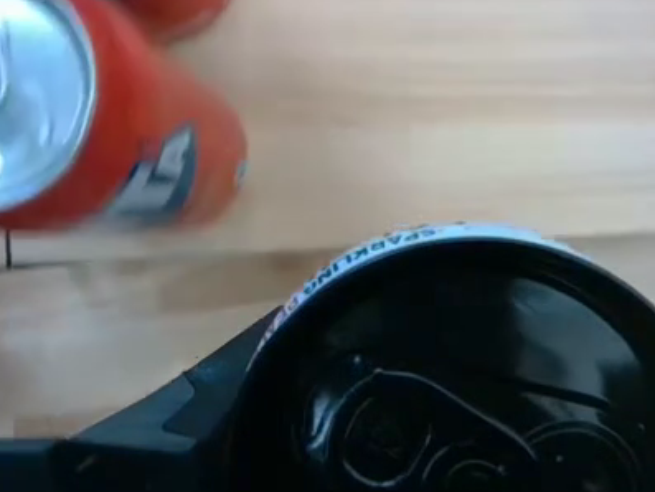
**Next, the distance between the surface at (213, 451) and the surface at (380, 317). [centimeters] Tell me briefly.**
2.8cm

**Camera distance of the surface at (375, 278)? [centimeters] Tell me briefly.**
Around 7.7cm.

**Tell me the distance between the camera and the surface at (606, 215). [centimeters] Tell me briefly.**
Looks like 23.0cm.

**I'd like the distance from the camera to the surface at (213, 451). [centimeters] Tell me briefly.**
6.3cm.

